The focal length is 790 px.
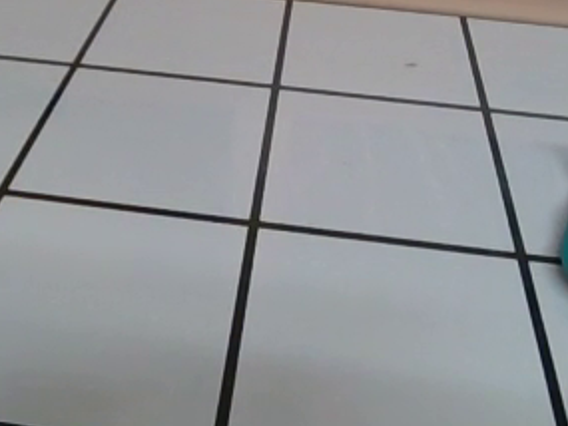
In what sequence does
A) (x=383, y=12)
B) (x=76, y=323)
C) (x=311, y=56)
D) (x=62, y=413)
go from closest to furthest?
(x=62, y=413) < (x=76, y=323) < (x=311, y=56) < (x=383, y=12)

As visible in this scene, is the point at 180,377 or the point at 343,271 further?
the point at 343,271

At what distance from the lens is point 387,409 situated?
0.802 ft

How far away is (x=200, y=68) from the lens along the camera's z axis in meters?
0.384

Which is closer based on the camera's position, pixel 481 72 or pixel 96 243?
pixel 96 243

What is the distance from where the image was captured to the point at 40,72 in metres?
0.371

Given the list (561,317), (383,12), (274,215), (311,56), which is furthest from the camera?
(383,12)

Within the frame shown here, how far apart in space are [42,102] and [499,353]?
0.220 metres

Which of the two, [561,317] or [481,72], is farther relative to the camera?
[481,72]

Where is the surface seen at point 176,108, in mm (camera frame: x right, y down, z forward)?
(-49, -48, 356)

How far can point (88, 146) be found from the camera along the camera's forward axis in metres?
0.329

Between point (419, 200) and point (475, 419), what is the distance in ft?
0.333

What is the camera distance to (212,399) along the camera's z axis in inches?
9.46

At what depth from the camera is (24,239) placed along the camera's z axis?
0.283m

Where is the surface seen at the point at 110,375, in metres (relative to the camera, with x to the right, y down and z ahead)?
(-0.053, 0.049, 0.243)

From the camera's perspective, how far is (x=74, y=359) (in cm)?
24.6

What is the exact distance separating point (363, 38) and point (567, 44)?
0.113 meters

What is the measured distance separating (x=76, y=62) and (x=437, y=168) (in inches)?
7.14

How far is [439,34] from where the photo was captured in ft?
1.419

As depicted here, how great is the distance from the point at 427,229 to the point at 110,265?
0.394 feet

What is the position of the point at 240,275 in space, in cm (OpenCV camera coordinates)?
(-1.6, 2.1, 28.0)

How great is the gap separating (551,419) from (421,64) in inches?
8.24

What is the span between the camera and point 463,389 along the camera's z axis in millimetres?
252
